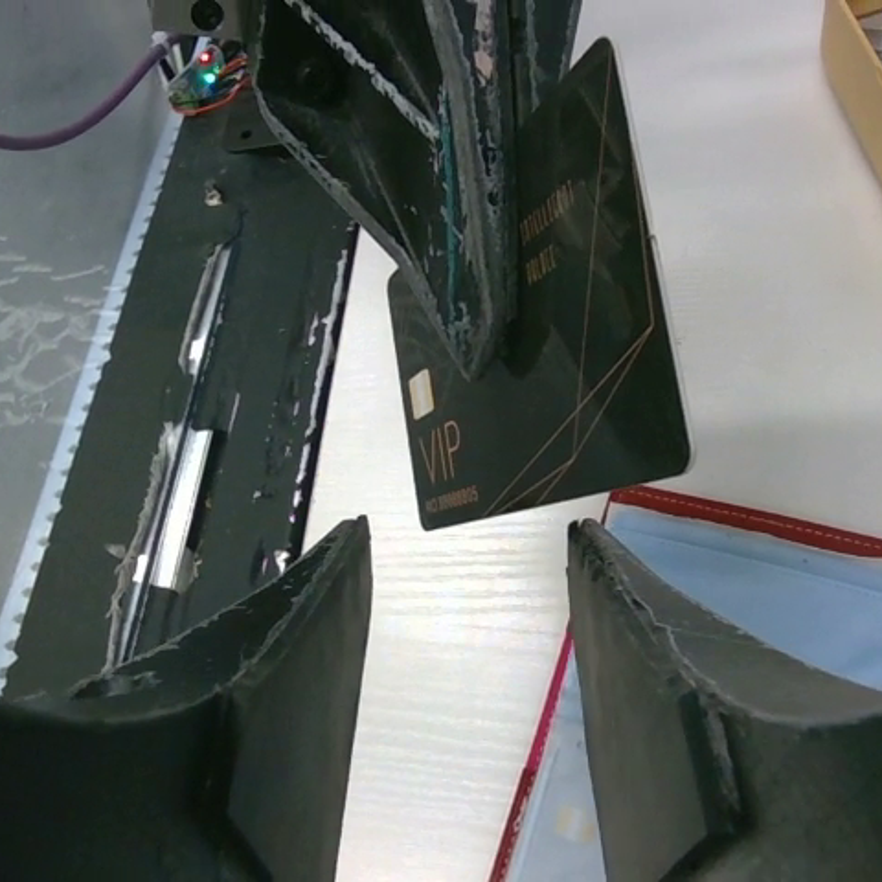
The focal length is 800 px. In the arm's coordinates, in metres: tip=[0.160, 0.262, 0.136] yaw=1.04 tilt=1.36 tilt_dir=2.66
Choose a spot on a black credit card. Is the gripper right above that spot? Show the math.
Black credit card: pixel (541, 432)
Going straight down, the gripper lands at: (467, 533)
Gap right in the image ≈ 0.021 m
Gap up in the image ≈ 0.000 m
Image right, in the arm's axes = (cos(yaw), sin(yaw)) = (cos(1.04), sin(1.04)) = (0.506, 0.862)
Image up, in the arm's axes = (-sin(yaw), cos(yaw)) = (-0.862, 0.506)
Move = gap right × image right + gap up × image up = 0.021 × (0.506, 0.862) + 0.000 × (-0.862, 0.506) = (0.011, 0.018) m
Goal = tip + move = (0.160, 0.262) + (0.011, 0.018) = (0.171, 0.280) m
Distance to move = √(0.011² + 0.018²) = 0.021 m
Lined up (within 0.02 m)? 0.021 ≥ 0.02, so no
